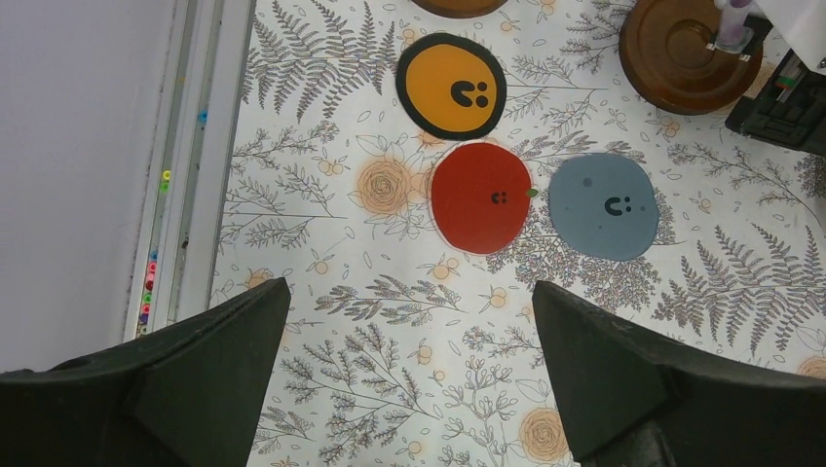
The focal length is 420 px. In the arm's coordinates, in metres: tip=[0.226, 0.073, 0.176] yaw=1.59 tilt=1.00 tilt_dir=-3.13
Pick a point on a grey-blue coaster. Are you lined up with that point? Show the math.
Grey-blue coaster: pixel (600, 194)
Where the gripper would land, going straight down: (407, 290)
Error right in the picture: about 0.149 m
Error up in the picture: about 0.075 m
Picture right, in the arm's axes = (cos(yaw), sin(yaw)) = (cos(1.59), sin(1.59)) = (-0.019, 1.000)
Picture up, in the arm's axes = (-sin(yaw), cos(yaw)) = (-1.000, -0.019)
Move = error right * picture right + error up * picture up = 0.149 * (-0.019, 1.000) + 0.075 * (-1.000, -0.019) = (-0.078, 0.148) m
New position = tip + move = (0.226, 0.073) + (-0.078, 0.148) = (0.148, 0.221) m
Distance to move = sqrt((-0.078)^2 + 0.148^2) = 0.167 m
Lined up (within 0.02 m)? 0.167 >= 0.02, so no
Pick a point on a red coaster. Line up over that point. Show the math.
Red coaster: pixel (480, 197)
Where the gripper would land, going straight down: (407, 290)
Error right in the picture: about 0.055 m
Error up in the picture: about 0.071 m
Picture right, in the arm's axes = (cos(yaw), sin(yaw)) = (cos(1.59), sin(1.59)) = (-0.019, 1.000)
Picture up, in the arm's axes = (-sin(yaw), cos(yaw)) = (-1.000, -0.019)
Move = error right * picture right + error up * picture up = 0.055 * (-0.019, 1.000) + 0.071 * (-1.000, -0.019) = (-0.072, 0.054) m
New position = tip + move = (0.226, 0.073) + (-0.072, 0.054) = (0.154, 0.127) m
Distance to move = sqrt((-0.072)^2 + 0.054^2) = 0.090 m
Lined up already (within 0.02 m)? 0.090 >= 0.02, so no
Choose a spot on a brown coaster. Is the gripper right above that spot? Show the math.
Brown coaster: pixel (690, 78)
Where the gripper would land, going straight down: (407, 290)
Error right in the picture: about 0.220 m
Error up in the picture: about 0.166 m
Picture right, in the arm's axes = (cos(yaw), sin(yaw)) = (cos(1.59), sin(1.59)) = (-0.019, 1.000)
Picture up, in the arm's axes = (-sin(yaw), cos(yaw)) = (-1.000, -0.019)
Move = error right * picture right + error up * picture up = 0.220 * (-0.019, 1.000) + 0.166 * (-1.000, -0.019) = (-0.170, 0.217) m
New position = tip + move = (0.226, 0.073) + (-0.170, 0.217) = (0.056, 0.290) m
Distance to move = sqrt((-0.170)^2 + 0.217^2) = 0.276 m
Lined up (within 0.02 m)? 0.276 >= 0.02, so no
